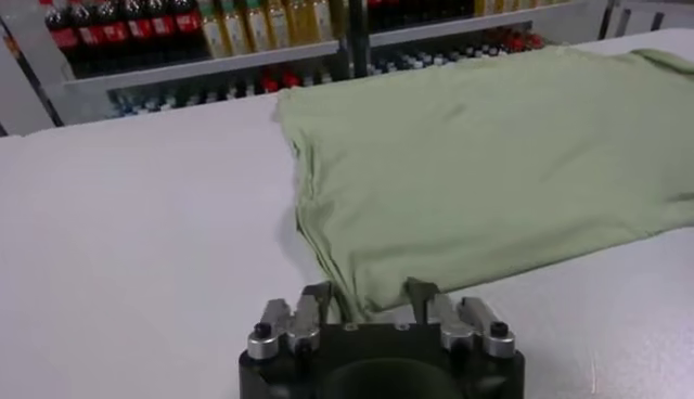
farther object (the surface at (527, 193) | the surface at (137, 369)): the surface at (527, 193)
the surface at (182, 254) z distance from camera: 301 millimetres
farther item, the surface at (638, 22) vs the surface at (183, 262): the surface at (638, 22)
direct distance the surface at (182, 254)–the surface at (527, 193): 315 millimetres
measured depth of the surface at (195, 275): 280 millimetres
the surface at (475, 198) observed depth: 335 millimetres
